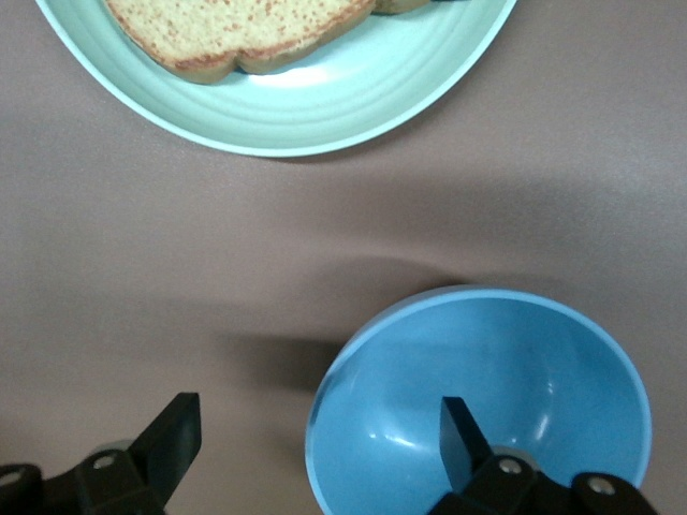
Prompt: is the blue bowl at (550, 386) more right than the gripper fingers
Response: yes

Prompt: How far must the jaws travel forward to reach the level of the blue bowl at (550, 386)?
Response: About 3.7 centimeters along the axis.

